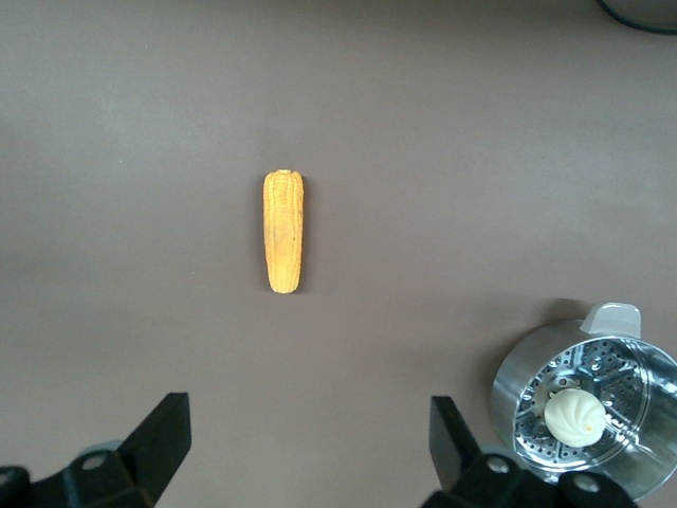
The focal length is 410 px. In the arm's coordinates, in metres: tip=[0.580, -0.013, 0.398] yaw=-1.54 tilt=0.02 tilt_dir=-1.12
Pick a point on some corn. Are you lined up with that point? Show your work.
Corn: at (282, 185)
Going straight down, the gripper lands at: (325, 267)
Error right in the image ≈ -0.049 m
Error up in the image ≈ 0.110 m
Image right, in the arm's axes = (cos(yaw), sin(yaw)) = (cos(-1.54), sin(-1.54)) = (0.031, -1.000)
Image up, in the arm's axes = (-sin(yaw), cos(yaw)) = (1.000, 0.031)
Move = error right * image right + error up * image up = -0.049 * (0.031, -1.000) + 0.110 * (1.000, 0.031) = (0.108, 0.052) m
Target = tip + move = (0.580, -0.013) + (0.108, 0.052) = (0.688, 0.039) m
Length of the move = sqrt(0.108^2 + 0.052^2) = 0.120 m
Lined up (within 0.02 m)? 0.120 >= 0.02, so no
